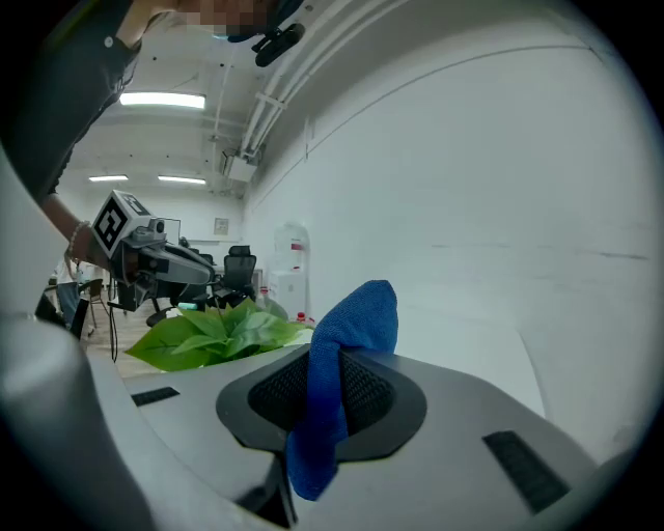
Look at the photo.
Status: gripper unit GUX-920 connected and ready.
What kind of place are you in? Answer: I'm in an indoor office or lab-like room with white walls.
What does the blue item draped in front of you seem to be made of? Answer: Soft fabric, like microfiber
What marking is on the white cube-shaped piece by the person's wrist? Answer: A black-and-white square fiducial marker
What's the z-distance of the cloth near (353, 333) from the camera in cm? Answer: 9.2 cm.
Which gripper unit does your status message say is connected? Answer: GUX-920
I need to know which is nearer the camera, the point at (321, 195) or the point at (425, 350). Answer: The point at (425, 350).
